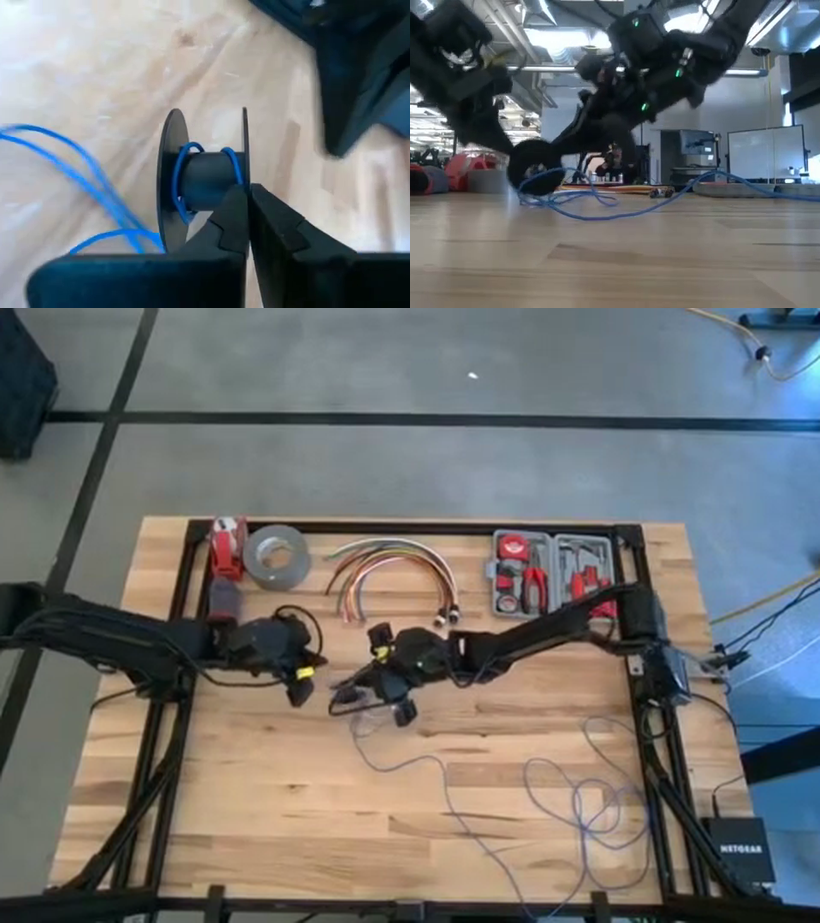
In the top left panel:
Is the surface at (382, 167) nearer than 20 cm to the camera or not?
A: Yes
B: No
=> B
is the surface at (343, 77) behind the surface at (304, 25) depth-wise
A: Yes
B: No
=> B
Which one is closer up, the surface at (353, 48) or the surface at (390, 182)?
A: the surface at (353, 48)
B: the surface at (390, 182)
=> A
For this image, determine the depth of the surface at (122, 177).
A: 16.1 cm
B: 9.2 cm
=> A
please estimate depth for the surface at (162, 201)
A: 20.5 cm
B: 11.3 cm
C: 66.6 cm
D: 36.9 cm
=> B
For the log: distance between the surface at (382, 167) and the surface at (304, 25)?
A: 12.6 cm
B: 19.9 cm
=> B
